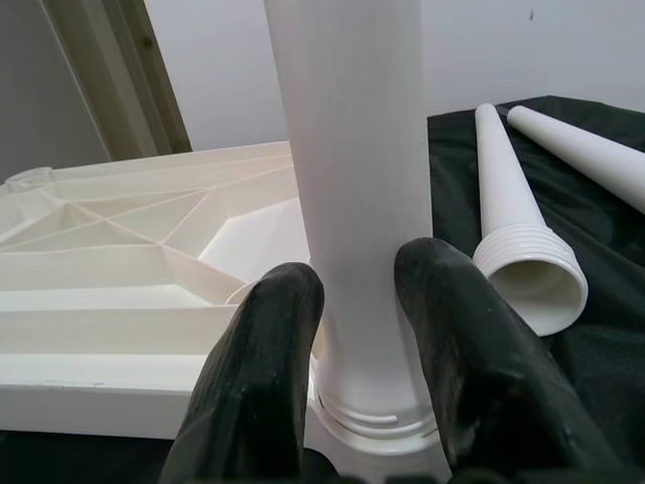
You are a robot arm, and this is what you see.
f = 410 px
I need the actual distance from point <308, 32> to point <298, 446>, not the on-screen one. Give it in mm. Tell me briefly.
From point <308, 32> to point <298, 446> it is 79 millimetres.

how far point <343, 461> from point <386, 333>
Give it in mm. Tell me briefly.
The actual distance between point <343, 461> and point <386, 333> is close to 45 millimetres.

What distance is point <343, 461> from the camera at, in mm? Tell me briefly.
Relative to the camera, point <343, 461> sits at a depth of 122 millimetres.

